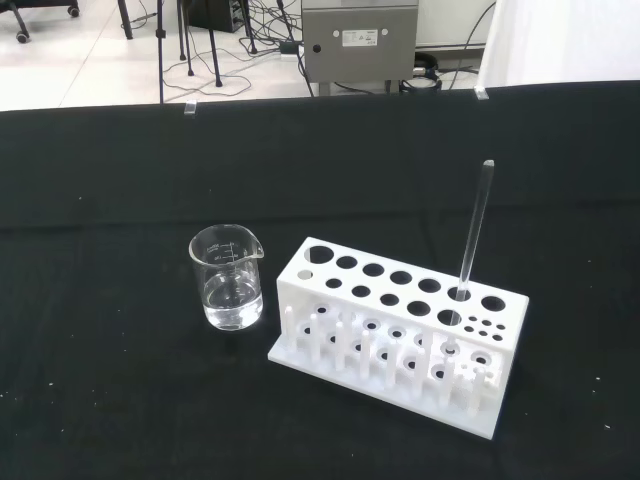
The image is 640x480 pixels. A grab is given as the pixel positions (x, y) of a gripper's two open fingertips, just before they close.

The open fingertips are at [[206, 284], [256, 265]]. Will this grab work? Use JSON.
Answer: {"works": false, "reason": "too_narrow"}

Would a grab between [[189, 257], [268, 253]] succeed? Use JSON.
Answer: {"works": true}

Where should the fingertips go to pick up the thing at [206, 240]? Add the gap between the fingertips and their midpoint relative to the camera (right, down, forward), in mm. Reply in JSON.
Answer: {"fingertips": [[184, 272], [270, 257]], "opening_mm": 90, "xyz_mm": [-99, 25, 641]}

